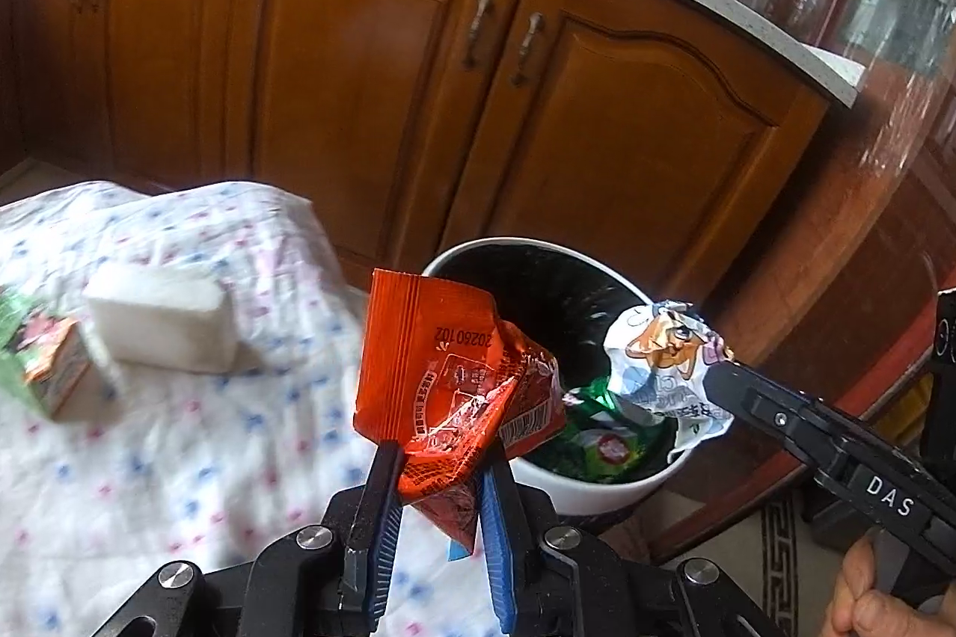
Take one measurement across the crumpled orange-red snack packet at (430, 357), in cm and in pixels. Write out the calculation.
Physical span ≈ 5.5 cm
Opposite edges: (374, 270), (489, 447)
Apparent span = √((489 − 374)² + (447 − 270)²) = 211 px
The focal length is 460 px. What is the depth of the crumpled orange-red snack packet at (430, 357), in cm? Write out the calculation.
Depth = focal length × physical span / apparent span = 460 × 5.5 / 211 = 12.0 cm
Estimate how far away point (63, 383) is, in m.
0.178
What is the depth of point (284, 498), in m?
0.187
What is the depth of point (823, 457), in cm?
12.1
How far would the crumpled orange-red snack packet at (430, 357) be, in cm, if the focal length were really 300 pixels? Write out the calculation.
Depth = focal length × physical span / apparent span = 300 × 5.5 / 211 = 7.8 cm
